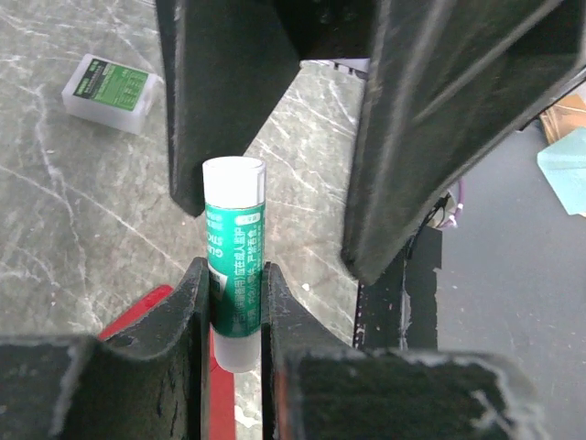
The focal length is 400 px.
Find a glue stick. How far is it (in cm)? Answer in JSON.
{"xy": [234, 174], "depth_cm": 11.4}
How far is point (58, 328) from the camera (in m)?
0.436
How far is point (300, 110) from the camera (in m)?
0.664
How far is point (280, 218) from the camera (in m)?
0.563
